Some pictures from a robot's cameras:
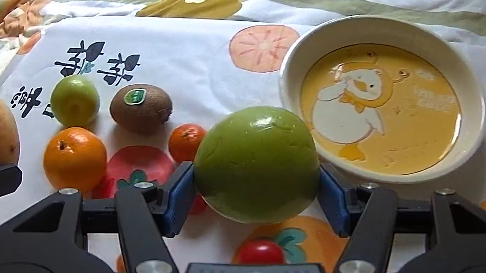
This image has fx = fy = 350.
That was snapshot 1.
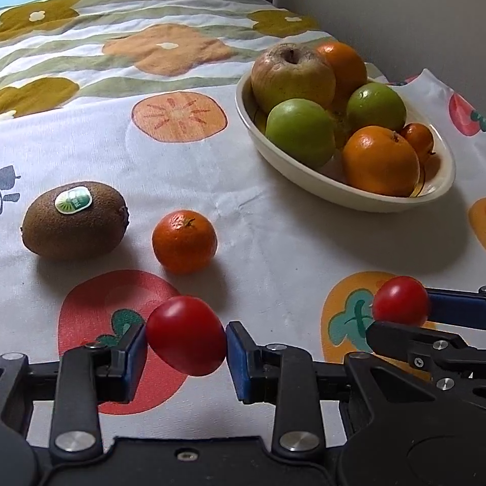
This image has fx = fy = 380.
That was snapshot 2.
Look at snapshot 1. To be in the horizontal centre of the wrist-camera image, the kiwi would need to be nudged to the right.
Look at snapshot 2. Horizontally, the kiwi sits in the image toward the left.
